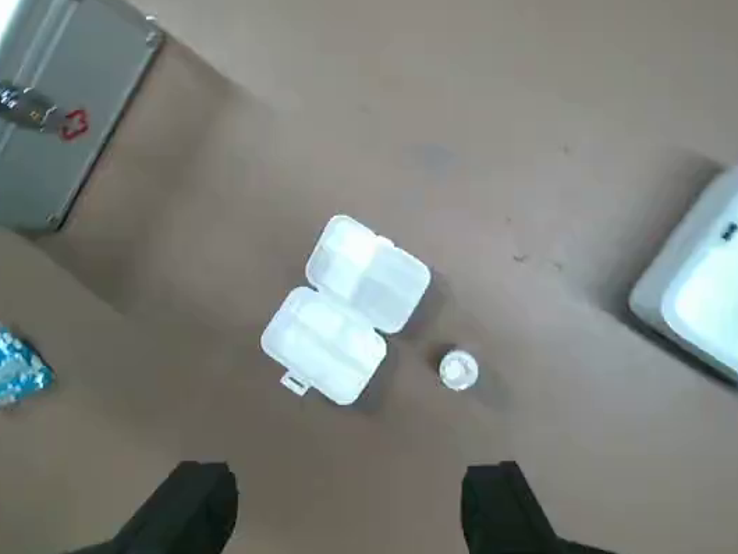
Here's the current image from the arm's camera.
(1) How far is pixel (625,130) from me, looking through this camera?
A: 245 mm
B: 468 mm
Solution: B
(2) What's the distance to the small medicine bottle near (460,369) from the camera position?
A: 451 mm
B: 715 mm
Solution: A
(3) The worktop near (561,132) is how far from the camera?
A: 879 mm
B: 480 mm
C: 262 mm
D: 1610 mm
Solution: B
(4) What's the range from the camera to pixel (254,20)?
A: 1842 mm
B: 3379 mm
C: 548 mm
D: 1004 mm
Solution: C
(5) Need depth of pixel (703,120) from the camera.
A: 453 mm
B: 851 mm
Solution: A
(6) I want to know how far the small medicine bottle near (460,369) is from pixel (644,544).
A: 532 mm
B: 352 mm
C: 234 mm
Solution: C
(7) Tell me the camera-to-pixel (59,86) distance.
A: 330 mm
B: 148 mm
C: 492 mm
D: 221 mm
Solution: C
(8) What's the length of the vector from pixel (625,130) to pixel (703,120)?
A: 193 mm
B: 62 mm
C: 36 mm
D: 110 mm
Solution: B
